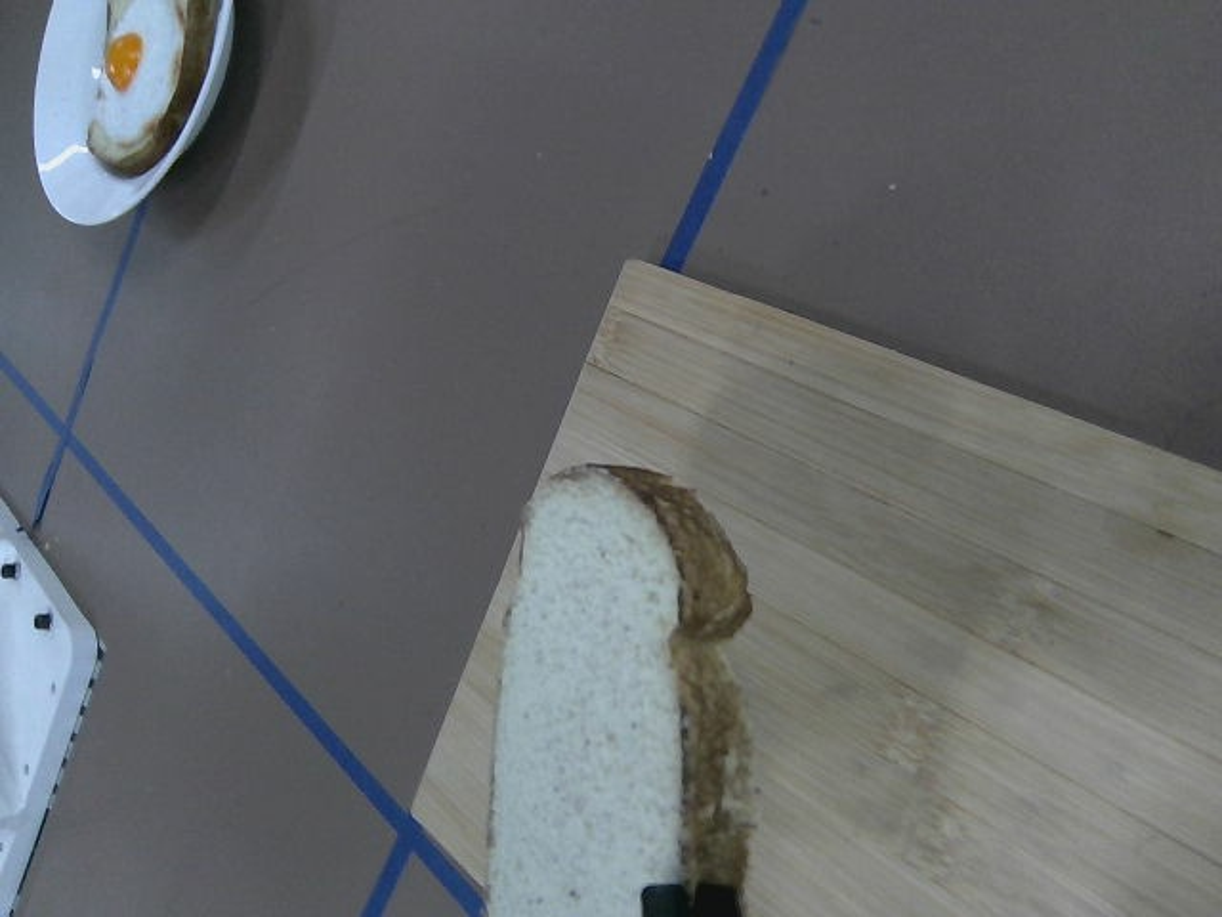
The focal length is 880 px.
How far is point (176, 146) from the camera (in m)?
0.499
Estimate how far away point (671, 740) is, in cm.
14.9
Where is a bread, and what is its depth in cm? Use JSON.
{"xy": [621, 791], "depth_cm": 15.3}
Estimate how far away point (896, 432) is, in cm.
26.8
